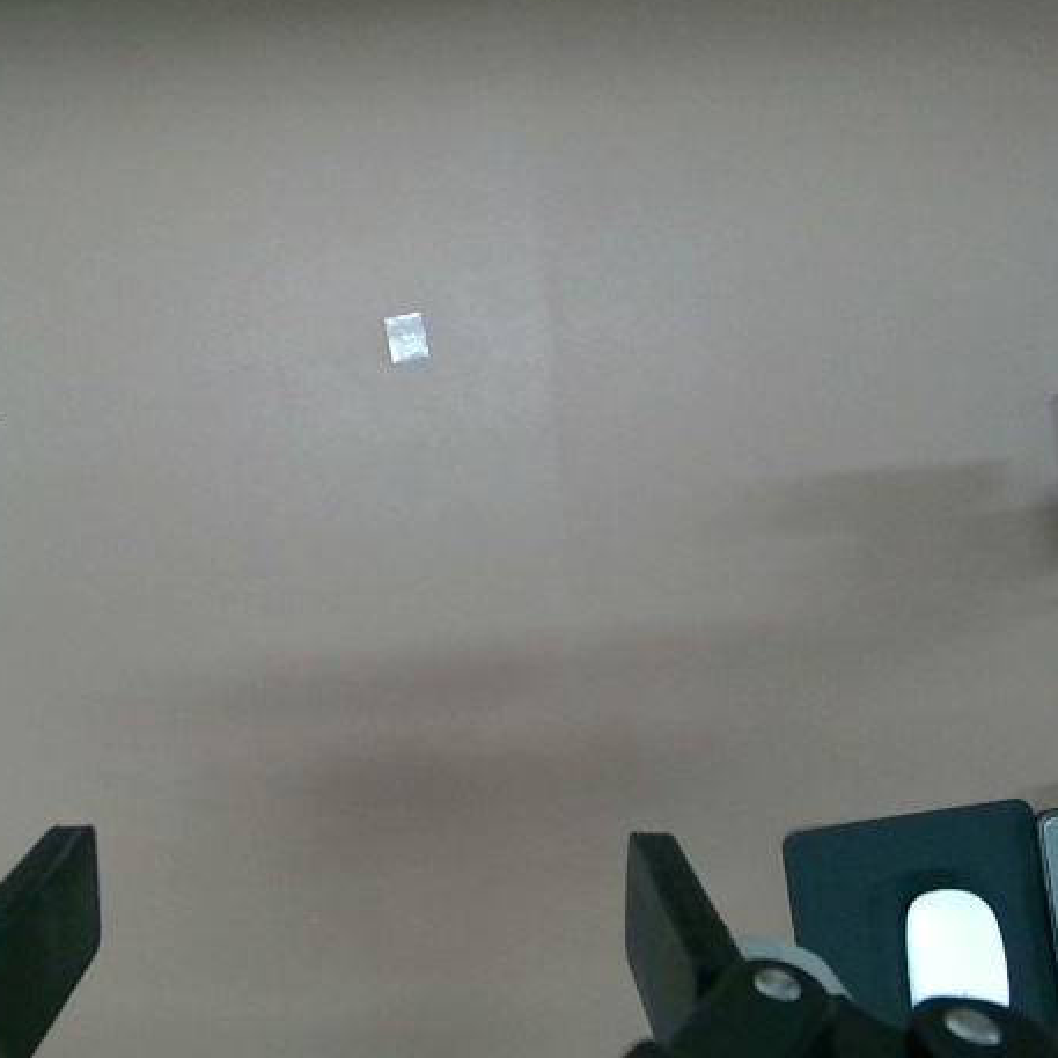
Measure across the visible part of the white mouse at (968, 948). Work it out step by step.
Physical size ≈ 5.9 cm
Opposite edges: (908, 948), (1003, 948)
Size in the image = 1003 - 908 = 95 px
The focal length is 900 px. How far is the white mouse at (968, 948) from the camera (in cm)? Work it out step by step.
Depth = focal length · physical size / size in the image = 900 · 5.9 / 95 = 55.9 cm
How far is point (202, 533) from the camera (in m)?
0.592
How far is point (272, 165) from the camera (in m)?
0.574
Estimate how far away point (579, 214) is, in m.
0.567
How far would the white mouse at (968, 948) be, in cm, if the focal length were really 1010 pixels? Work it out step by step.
Depth = focal length · physical size / size in the image = 1010 · 5.9 / 95 = 62.7 cm
